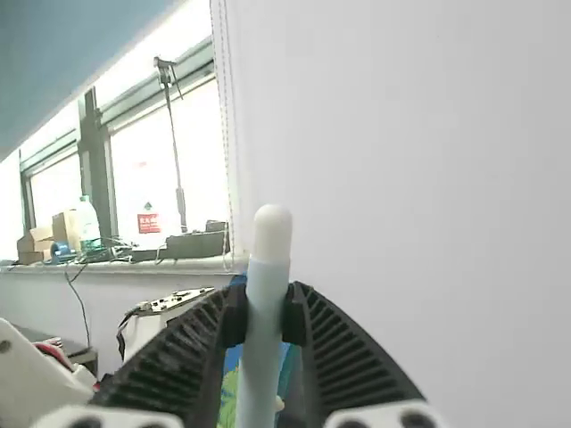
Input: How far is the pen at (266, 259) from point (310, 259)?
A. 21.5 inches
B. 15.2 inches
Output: A
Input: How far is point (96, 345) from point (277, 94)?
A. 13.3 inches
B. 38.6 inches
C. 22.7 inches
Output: B
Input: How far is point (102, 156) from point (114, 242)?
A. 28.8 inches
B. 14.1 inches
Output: B
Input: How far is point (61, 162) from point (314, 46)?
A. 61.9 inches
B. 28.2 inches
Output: A
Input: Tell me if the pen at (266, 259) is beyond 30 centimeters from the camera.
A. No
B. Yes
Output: A
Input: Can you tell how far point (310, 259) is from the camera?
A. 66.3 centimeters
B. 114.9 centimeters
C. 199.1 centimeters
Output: A
